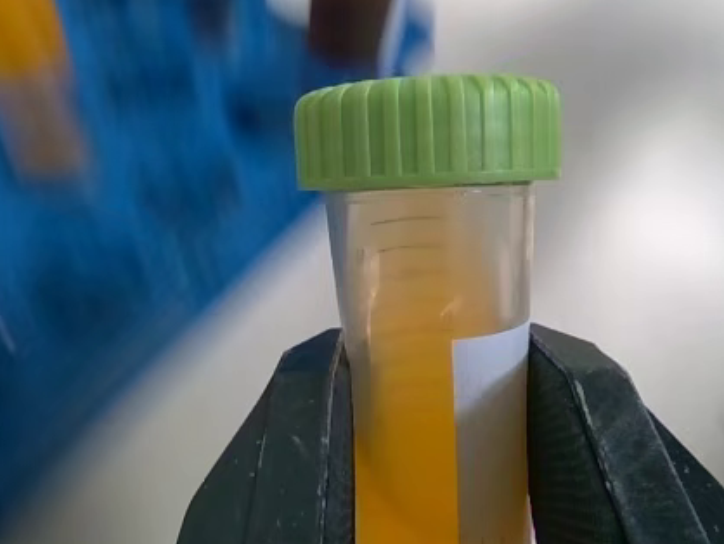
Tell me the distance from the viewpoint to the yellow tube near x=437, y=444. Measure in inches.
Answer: 3.3
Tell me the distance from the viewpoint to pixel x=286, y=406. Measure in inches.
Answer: 3.0
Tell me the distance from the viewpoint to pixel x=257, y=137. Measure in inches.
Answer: 7.5
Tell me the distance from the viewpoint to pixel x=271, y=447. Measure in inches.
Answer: 2.7
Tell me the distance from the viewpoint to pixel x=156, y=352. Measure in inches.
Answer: 7.6
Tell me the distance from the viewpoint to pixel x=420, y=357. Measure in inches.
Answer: 3.2
